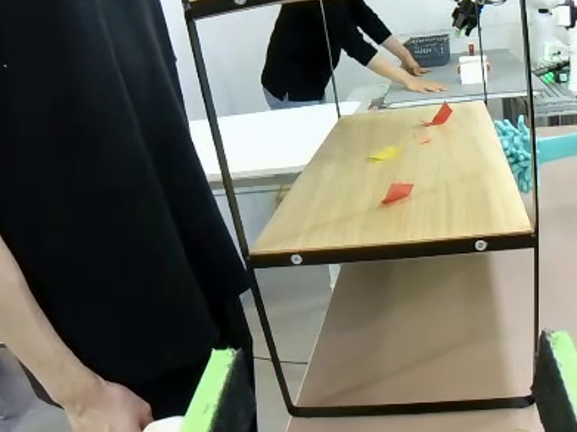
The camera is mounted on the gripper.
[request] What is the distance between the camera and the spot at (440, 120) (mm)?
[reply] 607 mm
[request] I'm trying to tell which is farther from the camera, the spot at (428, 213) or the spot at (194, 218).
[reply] The spot at (194, 218)
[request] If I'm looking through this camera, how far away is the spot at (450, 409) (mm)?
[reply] 402 mm
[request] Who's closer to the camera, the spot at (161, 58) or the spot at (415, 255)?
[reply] The spot at (415, 255)
